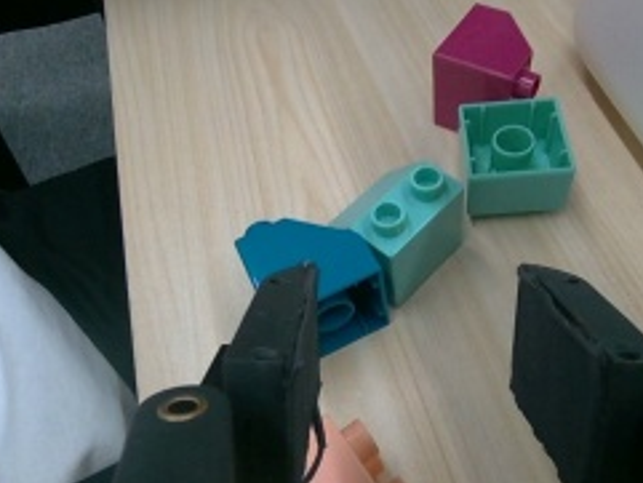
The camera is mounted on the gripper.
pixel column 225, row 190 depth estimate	21.7 centimeters
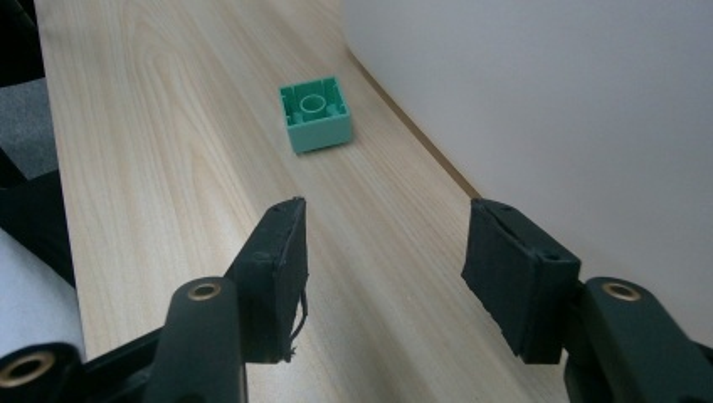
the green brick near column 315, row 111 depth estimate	18.6 centimeters
